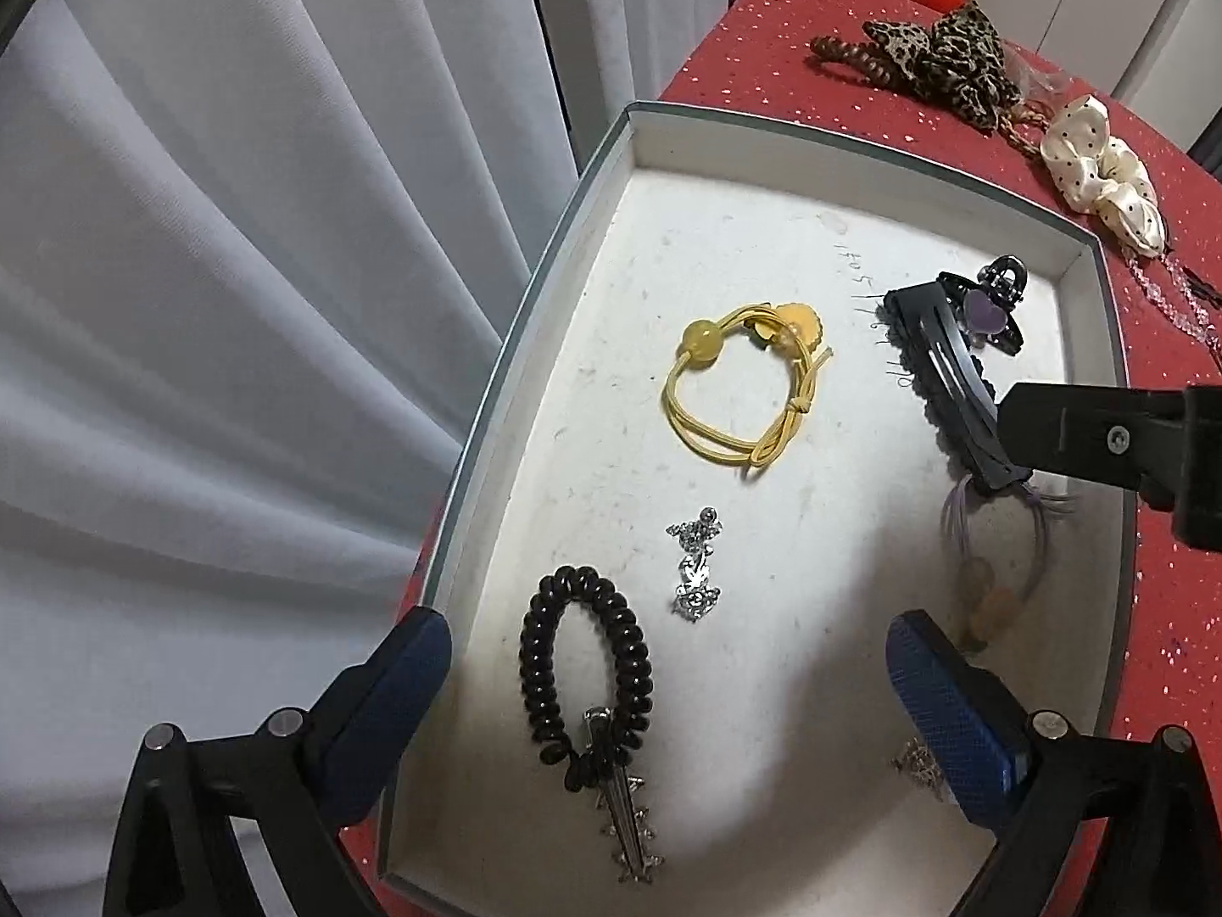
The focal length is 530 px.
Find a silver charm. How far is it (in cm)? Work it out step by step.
Location: (695, 599)
Endpoints: (693, 521), (702, 617)
Size in the image = sqrt((702 - 693)**2 + (617 - 521)**2) = 96 px
True size ~ 2.9 cm
Distance from the camera = focal length * true size / size in the image = 530 * 2.9 / 96 = 16.0 cm
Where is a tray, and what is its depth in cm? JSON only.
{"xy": [809, 863], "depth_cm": 12.7}
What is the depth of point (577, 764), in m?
0.13
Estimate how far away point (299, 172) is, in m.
0.19
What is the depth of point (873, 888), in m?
0.12
